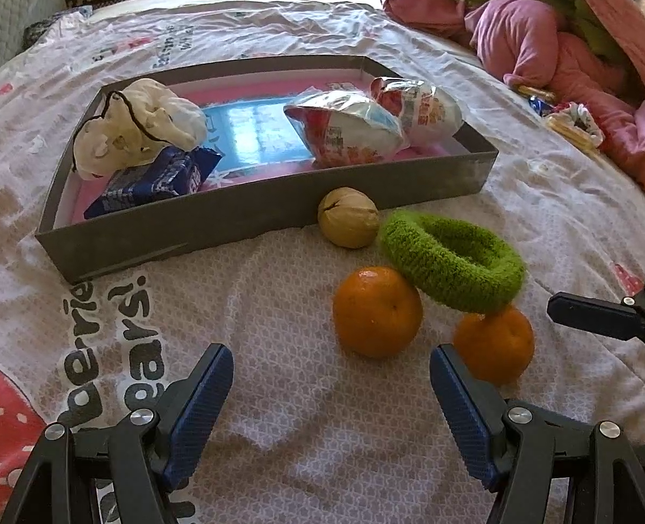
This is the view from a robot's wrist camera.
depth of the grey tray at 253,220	17.1 cm
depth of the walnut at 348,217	16.3 cm
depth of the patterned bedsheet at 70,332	12.4 cm
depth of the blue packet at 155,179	15.5 cm
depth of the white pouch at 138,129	14.7 cm
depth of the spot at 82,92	28.3 cm
